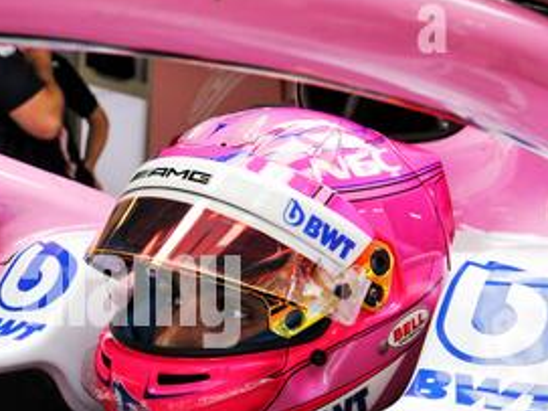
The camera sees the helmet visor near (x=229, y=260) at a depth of 129 cm.
